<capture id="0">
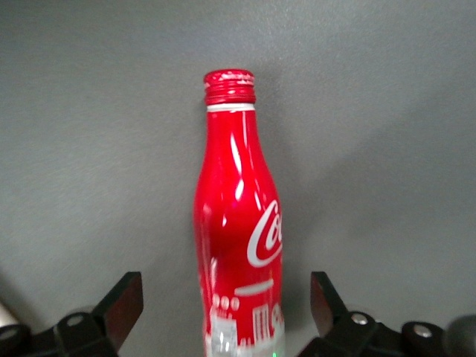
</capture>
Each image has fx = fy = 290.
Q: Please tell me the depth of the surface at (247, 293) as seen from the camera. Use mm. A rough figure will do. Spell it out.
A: One hundred forty-five millimetres
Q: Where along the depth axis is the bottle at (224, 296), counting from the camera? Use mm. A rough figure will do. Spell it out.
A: One hundred forty-seven millimetres
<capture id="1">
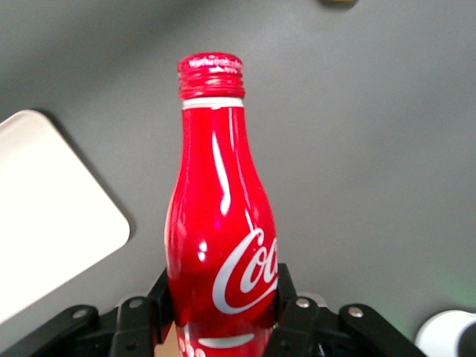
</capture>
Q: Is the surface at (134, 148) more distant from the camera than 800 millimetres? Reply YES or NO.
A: NO
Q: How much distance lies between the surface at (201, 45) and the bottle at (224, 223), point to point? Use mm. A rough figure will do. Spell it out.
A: Four hundred twenty-two millimetres
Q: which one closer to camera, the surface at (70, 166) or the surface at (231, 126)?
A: The surface at (231, 126)
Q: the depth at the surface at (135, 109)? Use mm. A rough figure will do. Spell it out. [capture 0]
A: One hundred eighty-five millimetres
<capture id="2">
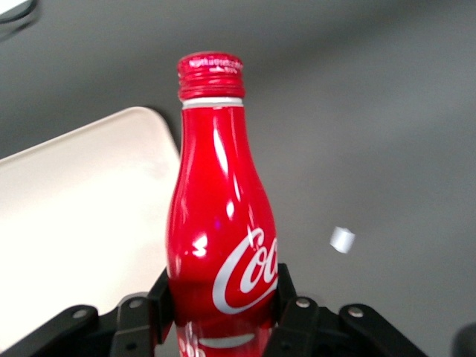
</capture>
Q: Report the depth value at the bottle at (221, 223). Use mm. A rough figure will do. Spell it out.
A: One hundred ten millimetres
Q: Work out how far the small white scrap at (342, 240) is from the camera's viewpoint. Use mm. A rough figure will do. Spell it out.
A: Three hundred ninety millimetres
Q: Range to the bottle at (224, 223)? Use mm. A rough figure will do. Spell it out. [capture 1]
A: One hundred seven millimetres
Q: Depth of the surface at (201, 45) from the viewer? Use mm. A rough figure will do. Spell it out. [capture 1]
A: Four hundred fifty-six millimetres
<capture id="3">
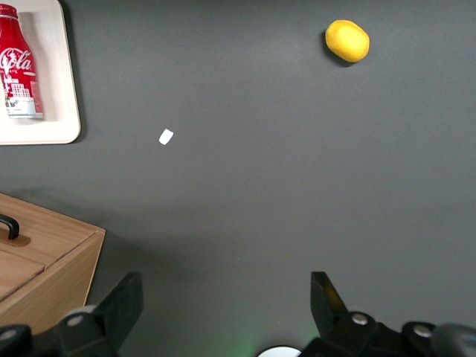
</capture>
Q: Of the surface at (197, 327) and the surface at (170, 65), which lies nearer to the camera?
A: The surface at (170, 65)
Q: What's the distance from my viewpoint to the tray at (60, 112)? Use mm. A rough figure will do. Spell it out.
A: Five hundred fifty-one millimetres
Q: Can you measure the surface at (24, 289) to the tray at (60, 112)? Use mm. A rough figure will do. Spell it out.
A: Three hundred twenty-eight millimetres
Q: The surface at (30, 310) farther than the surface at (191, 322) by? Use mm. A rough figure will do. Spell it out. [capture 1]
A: Four hundred five millimetres
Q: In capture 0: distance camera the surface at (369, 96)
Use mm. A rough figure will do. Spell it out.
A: One hundred eighty-six millimetres
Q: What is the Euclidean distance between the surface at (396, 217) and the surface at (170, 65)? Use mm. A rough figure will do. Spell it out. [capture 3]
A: Five hundred forty-four millimetres
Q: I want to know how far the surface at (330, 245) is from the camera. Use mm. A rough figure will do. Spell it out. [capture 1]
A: Five hundred forty-one millimetres
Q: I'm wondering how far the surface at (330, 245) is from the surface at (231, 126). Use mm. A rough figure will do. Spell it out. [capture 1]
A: Four hundred eighty-four millimetres
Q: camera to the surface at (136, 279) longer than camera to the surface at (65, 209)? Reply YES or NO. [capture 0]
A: NO
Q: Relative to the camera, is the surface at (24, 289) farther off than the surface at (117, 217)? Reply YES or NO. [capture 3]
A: NO
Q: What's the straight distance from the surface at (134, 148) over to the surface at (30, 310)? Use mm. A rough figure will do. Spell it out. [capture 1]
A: Three hundred sixty-four millimetres
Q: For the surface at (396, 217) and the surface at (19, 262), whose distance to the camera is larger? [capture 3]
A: The surface at (396, 217)
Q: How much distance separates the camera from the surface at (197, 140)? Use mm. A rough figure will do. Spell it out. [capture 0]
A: One hundred eighty-eight millimetres
